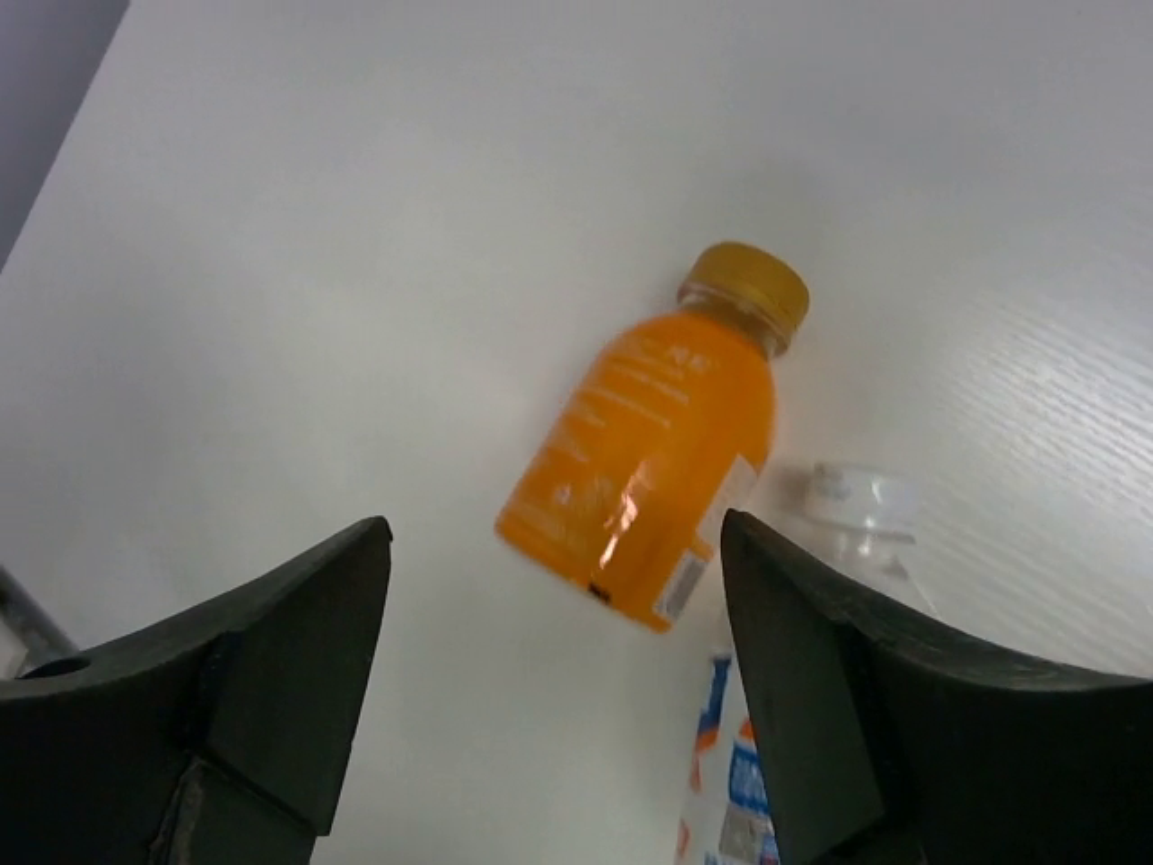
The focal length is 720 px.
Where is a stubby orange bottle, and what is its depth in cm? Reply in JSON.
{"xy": [649, 451], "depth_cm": 19.8}
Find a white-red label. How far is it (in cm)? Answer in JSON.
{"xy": [739, 797], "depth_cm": 18.4}
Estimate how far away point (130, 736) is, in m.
0.06
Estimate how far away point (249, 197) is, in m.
0.33
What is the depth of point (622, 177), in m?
0.27
